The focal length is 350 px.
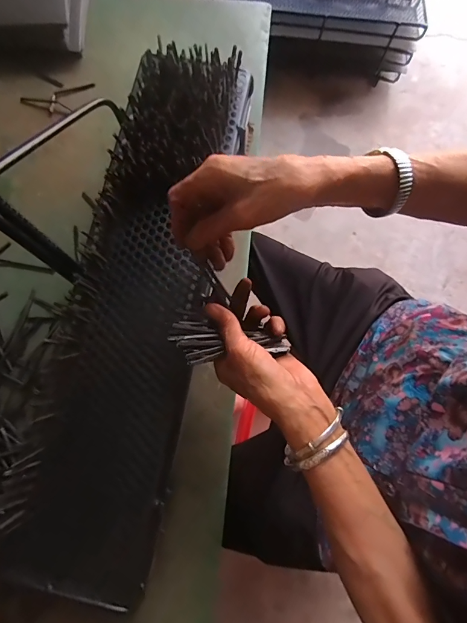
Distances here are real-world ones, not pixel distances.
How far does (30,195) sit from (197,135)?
262 mm

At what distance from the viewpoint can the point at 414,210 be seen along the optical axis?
0.36 meters

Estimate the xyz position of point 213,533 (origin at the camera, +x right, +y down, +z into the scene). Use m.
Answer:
(-0.024, 0.267, 0.427)

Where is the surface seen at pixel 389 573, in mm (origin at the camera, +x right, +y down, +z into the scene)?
(119, 199, 270)

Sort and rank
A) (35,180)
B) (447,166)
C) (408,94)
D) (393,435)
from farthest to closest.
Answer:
(408,94), (35,180), (393,435), (447,166)

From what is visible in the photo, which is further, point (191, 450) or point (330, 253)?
point (330, 253)

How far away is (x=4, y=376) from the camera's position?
1.431ft

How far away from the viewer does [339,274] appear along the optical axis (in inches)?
22.71

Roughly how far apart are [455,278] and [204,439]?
105.9 cm

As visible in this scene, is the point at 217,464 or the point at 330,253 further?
the point at 330,253

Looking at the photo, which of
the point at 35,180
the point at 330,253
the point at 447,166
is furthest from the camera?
the point at 330,253

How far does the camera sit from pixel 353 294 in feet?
1.83

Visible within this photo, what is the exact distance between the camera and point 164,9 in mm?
577

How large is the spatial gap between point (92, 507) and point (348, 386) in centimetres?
34.2

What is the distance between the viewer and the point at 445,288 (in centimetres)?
115.1

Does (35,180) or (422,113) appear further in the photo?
(422,113)

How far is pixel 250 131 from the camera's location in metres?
0.52

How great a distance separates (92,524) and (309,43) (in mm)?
1390

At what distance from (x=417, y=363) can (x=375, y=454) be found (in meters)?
0.11

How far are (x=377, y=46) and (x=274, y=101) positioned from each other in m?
0.36

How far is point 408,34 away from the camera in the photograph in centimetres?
111.5

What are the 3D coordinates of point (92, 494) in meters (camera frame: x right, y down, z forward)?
(-0.156, 0.202, 0.391)

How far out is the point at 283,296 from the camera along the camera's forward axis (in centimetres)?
61.1
